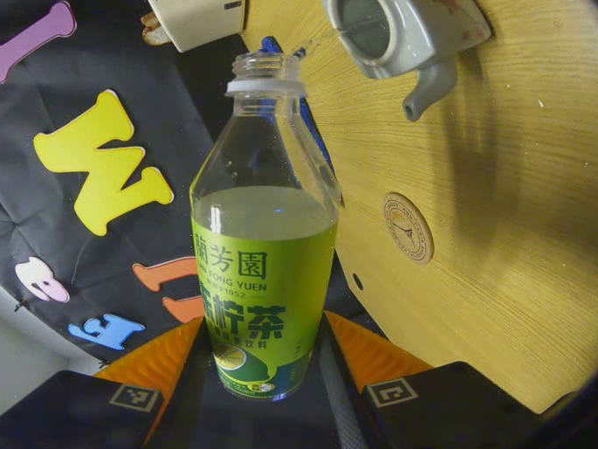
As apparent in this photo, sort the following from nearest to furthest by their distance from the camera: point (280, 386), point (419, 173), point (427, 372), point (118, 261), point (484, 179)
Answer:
point (427, 372) < point (280, 386) < point (484, 179) < point (419, 173) < point (118, 261)

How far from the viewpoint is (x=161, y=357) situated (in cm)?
8.9

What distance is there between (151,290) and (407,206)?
755 mm

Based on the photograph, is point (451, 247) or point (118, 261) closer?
point (451, 247)

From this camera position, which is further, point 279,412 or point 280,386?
point 279,412

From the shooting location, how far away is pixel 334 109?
0.328 meters

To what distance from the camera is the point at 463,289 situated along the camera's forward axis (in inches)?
9.52

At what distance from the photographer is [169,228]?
66.3cm

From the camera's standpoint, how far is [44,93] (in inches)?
15.74

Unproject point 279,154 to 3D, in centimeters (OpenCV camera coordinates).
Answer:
(-0.6, -2.6, 8.8)

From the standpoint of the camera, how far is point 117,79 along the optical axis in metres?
0.450

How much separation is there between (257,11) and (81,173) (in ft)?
1.966

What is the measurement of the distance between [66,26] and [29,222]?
0.653 metres

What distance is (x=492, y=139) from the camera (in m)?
0.130

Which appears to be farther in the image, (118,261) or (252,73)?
(118,261)

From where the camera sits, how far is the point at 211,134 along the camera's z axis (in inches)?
22.19

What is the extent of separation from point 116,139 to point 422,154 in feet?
2.032

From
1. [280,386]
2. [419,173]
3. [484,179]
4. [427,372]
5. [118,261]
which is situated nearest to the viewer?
[427,372]

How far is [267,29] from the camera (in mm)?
332

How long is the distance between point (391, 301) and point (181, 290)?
0.586 metres

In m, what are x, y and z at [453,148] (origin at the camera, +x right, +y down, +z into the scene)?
(0.113, -0.057, 0.171)

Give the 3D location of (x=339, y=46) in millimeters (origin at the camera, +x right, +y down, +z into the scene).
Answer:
(48, -199, 225)

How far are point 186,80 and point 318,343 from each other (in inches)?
24.12
